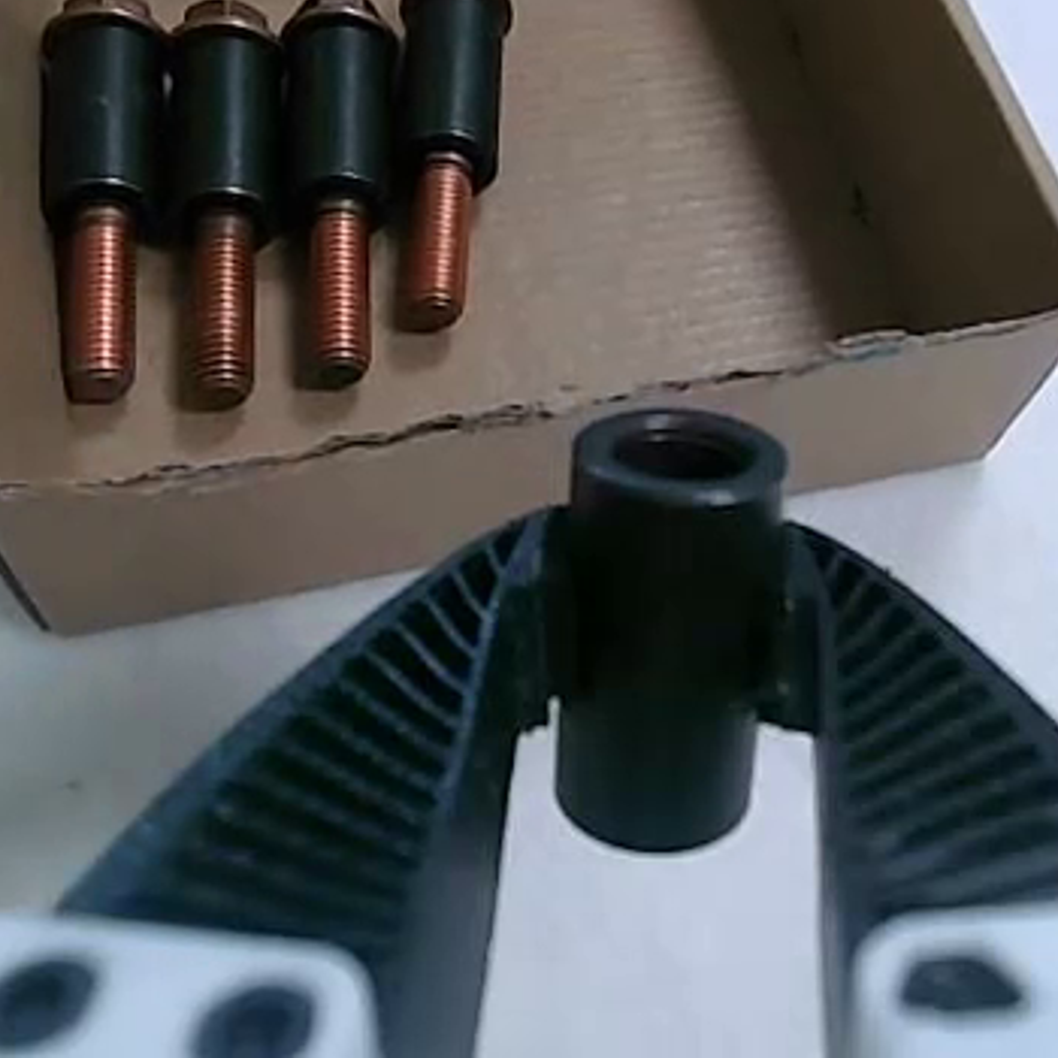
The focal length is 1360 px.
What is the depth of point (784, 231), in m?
0.251
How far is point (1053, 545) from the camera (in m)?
0.226
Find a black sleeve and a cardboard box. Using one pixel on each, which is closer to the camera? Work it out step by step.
Black sleeve: pixel (669, 621), depth ~ 12.3 cm
Cardboard box: pixel (920, 185), depth ~ 23.6 cm
Comparison: 12.3 < 23.6
Closer: black sleeve
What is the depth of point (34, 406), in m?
0.184
